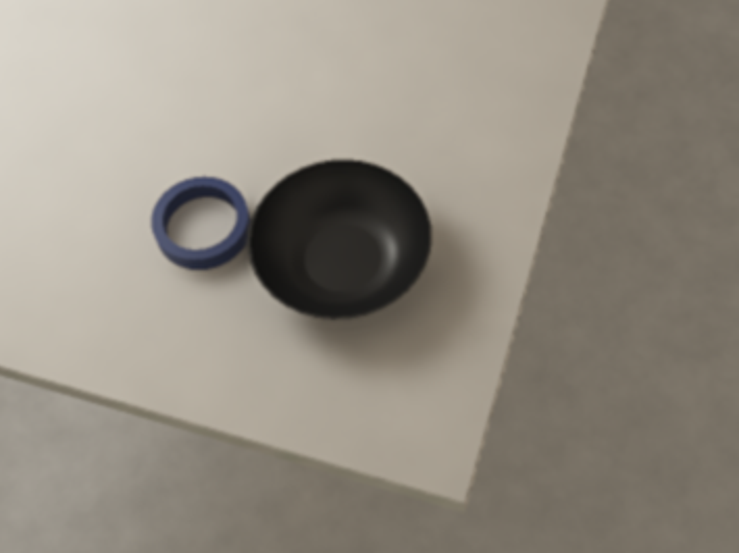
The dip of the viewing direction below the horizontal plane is 62°.
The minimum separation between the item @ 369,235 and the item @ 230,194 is 0.02m.
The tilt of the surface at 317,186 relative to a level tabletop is 52°.
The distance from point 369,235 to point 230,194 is 0.15m.
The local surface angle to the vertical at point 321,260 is 90°.
